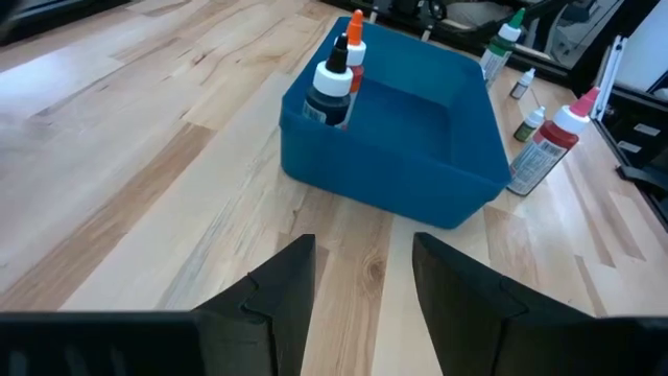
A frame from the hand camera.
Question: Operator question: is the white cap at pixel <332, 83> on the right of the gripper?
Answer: no

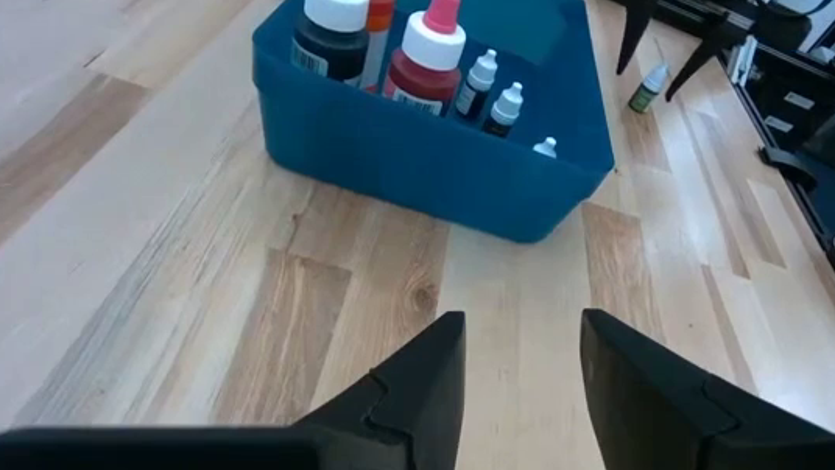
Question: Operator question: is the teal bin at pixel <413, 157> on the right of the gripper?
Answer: no

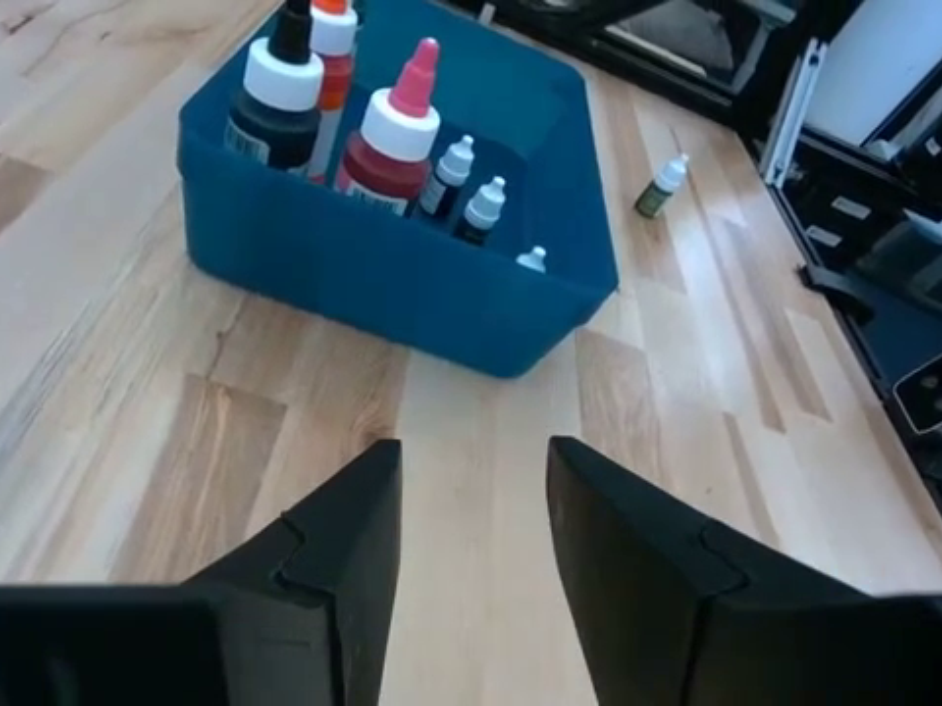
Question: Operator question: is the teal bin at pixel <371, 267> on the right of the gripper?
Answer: no

